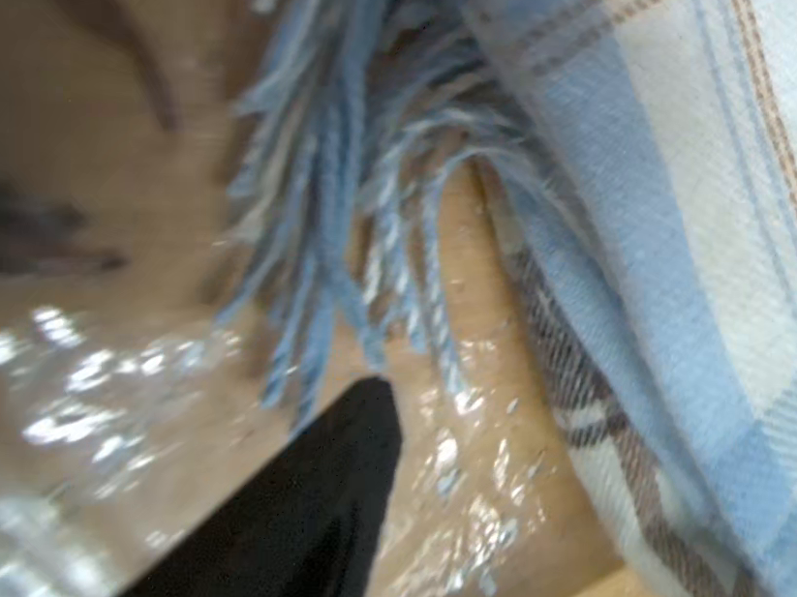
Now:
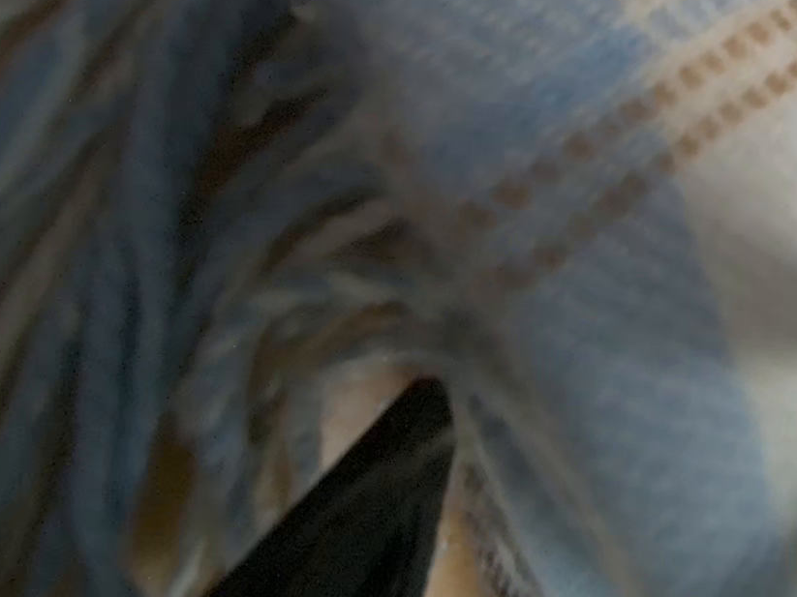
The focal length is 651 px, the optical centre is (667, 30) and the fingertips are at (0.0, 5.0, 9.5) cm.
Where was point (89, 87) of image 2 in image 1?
[318, 23]
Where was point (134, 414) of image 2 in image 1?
[345, 195]
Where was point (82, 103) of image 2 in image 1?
[315, 31]
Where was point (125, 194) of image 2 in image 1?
[339, 75]
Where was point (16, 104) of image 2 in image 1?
[289, 30]
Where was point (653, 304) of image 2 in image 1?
[604, 88]
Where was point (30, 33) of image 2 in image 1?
out of view
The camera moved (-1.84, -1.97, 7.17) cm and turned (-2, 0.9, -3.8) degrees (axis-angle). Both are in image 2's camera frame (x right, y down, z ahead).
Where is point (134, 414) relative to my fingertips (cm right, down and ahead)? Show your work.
In image 1: (345, 195)
Lens distortion: small
With the camera's turn undone = (345, 195) rotated by (2, -0.9, 3.8) degrees = (325, 150)
Disparity in y = 150 - 414 = -264 px
Pixels from centre = 150 - 30 = 120 px
Depth = (focal length × move down - pixels from centre × move ahead) / disparity = (651 × (-1.97) - 120 × 7.17) / (-264) = (-1282.47 - 860.4) / (-264) = -2142.87 / (-264) = 8.1 cm
Right of the camera ≈ -6.7 cm
Down from the camera ≈ 4.5 cm
Offset = (right, down, depth) - fingertips = (-6.7, 4.5, 8.1) - (0.0, 5.0, 9.5) = (-6.7, -0.5, -1.4) cm
Is that point where the fingertips would close? no
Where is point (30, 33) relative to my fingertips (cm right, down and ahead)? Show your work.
In image 1: out of view, so can't triangulate
Estimated depth ≈ 7.8 cm
Right of the camera = (x - centre x) × depth / focal length = (30 - 667) × 7.8 / 651 = -7.6 cm
Down from the camera = (y - centre y) × depth / focal length = (33 - 30) × 7.8 / 651 = 0.0 cm
Offset = (right, down, depth) - fingertips = (-7.6, 0.0, 7.8) - (0.0, 5.0, 9.5) = (-7.6, -5.0, -1.7) cm
Is that point where the fingertips would close? no
